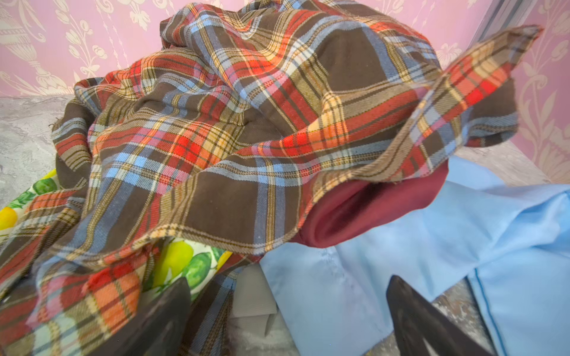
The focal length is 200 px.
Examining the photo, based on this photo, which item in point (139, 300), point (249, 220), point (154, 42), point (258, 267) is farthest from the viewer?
point (154, 42)

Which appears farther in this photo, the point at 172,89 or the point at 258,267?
the point at 172,89

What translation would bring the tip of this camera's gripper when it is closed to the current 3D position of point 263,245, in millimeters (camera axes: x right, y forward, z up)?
(-13, 26, 10)

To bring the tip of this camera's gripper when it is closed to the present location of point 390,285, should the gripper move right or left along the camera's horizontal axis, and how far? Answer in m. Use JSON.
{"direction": "right", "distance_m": 0.048}

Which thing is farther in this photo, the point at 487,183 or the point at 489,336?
the point at 487,183

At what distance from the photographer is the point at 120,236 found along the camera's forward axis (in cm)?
11.4

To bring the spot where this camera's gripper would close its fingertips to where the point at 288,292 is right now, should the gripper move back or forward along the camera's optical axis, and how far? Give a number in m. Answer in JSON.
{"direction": "forward", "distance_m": 0.049}

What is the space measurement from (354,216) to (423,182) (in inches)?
2.06

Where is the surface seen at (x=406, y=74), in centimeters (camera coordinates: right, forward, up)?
(8.2, 13.6, 6.3)

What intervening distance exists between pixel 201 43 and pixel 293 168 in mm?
141

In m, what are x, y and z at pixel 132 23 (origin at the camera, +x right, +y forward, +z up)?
(-0.281, 0.363, 0.254)

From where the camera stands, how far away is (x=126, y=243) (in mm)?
111

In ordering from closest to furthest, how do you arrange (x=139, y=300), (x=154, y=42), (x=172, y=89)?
(x=139, y=300) → (x=172, y=89) → (x=154, y=42)

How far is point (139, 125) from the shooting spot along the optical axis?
0.161 metres

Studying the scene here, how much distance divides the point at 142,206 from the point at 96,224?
0.075 ft

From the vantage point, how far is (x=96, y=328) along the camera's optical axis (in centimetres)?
8.6

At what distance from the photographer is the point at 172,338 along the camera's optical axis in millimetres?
88

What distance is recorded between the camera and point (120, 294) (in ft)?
0.303

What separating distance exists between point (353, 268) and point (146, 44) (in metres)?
0.497

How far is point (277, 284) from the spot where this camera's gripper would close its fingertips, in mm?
58

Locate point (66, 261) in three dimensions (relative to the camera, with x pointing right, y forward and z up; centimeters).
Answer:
(-11.4, 10.3, -4.3)

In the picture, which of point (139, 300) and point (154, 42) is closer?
point (139, 300)

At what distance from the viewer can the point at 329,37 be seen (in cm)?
13.9

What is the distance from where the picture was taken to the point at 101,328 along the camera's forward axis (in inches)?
3.40

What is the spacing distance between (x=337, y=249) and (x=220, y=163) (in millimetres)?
111

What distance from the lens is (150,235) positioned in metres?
0.095

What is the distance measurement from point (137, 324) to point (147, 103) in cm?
17.3
